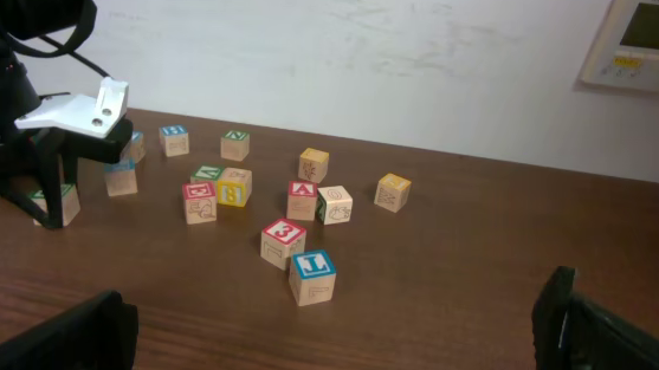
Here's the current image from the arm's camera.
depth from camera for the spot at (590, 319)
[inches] 3.0 inches
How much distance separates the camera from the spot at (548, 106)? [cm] 58.1 centimeters
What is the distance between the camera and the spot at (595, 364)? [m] 0.075 meters
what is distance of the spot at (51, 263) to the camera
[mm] 320 millimeters
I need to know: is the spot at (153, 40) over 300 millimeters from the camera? yes
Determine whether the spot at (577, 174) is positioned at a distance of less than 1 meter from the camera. yes
